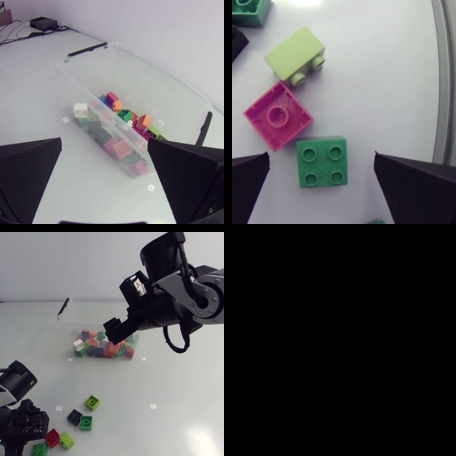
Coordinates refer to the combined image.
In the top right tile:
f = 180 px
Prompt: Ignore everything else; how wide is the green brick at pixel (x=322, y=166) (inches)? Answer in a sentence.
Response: The span of the green brick at pixel (x=322, y=166) from edge to edge is 1.2 inches.

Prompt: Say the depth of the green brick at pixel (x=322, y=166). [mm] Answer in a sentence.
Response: The green brick at pixel (x=322, y=166) sits 111 millimeters from the camera.

